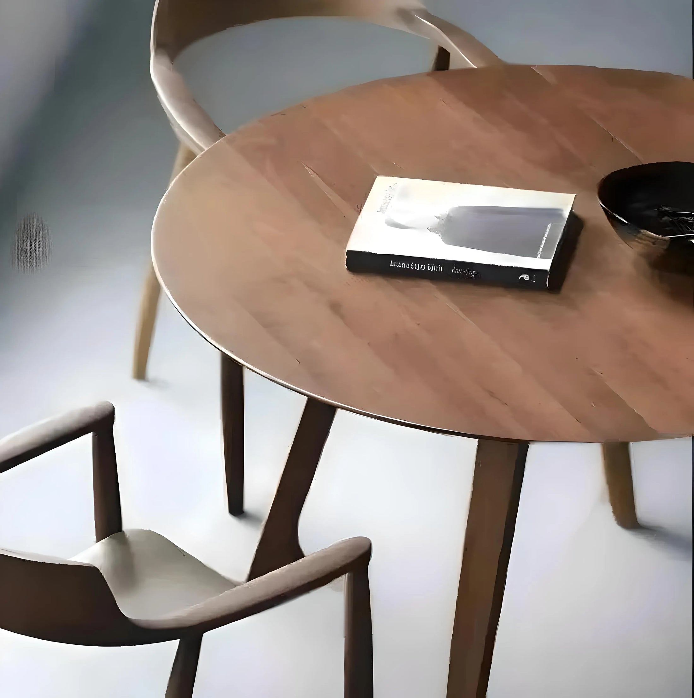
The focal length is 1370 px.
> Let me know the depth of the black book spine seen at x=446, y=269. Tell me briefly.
1.57 m.
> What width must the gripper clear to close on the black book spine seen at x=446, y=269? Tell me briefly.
I'd say 0.02 m.
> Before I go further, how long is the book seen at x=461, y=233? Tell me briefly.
Best guess, 0.25 m.
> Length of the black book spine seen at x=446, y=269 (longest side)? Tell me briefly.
I'd put the black book spine seen at x=446, y=269 at 0.23 m.
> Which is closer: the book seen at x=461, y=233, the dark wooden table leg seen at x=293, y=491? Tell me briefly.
Looks like the book.
